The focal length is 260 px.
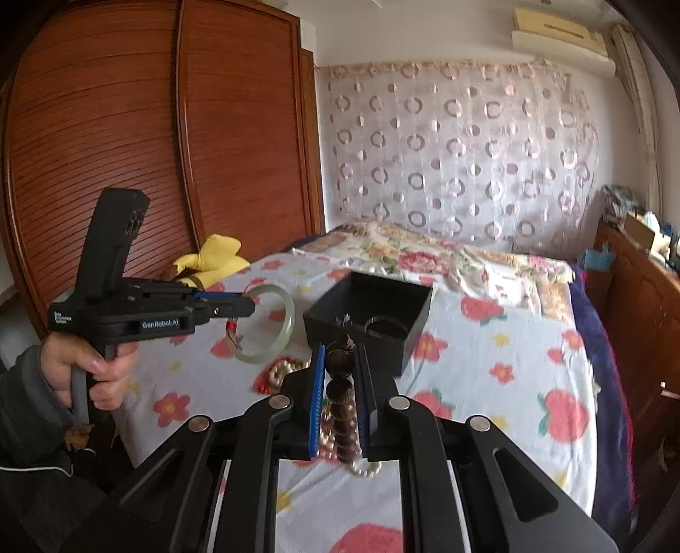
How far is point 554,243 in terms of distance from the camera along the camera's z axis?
1.488 metres

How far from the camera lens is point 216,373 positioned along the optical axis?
298mm

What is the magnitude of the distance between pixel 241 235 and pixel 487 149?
1783mm

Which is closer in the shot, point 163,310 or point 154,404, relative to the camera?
point 163,310

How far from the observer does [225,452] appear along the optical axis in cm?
6.3

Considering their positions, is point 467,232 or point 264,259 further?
point 467,232

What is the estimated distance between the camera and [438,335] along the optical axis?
0.338m

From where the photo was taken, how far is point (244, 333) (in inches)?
14.59

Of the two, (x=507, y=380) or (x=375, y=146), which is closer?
(x=507, y=380)

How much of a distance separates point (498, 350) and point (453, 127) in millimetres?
1930

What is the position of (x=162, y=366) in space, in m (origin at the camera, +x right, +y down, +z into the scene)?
(-0.256, 0.115, 0.303)

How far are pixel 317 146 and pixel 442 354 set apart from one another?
2.321 m

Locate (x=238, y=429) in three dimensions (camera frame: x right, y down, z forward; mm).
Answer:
(-31, 44, 68)

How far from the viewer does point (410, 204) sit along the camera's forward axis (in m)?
2.060

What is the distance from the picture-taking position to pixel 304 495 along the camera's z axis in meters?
0.167

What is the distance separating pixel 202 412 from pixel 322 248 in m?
1.070

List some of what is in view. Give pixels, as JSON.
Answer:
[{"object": "dark bead bracelet", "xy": [340, 391]}]

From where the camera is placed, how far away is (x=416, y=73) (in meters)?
1.474
